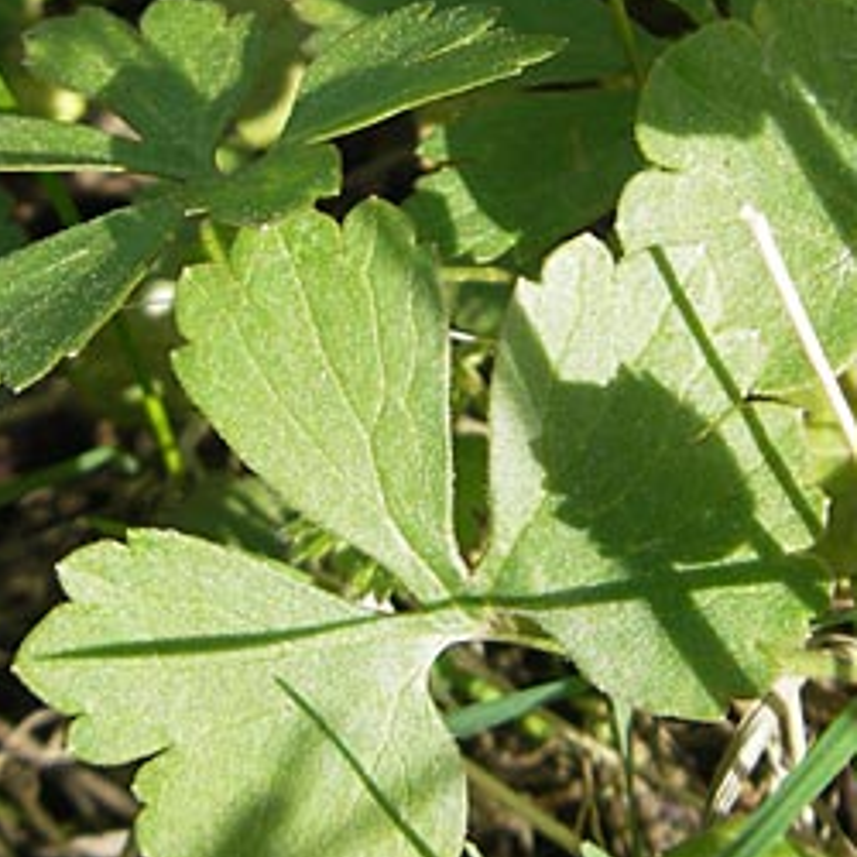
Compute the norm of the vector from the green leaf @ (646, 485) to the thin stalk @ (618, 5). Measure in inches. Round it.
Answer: Around 2 inches.
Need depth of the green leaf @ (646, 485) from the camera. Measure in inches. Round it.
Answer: Around 10 inches.
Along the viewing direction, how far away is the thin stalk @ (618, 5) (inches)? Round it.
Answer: Around 11 inches.
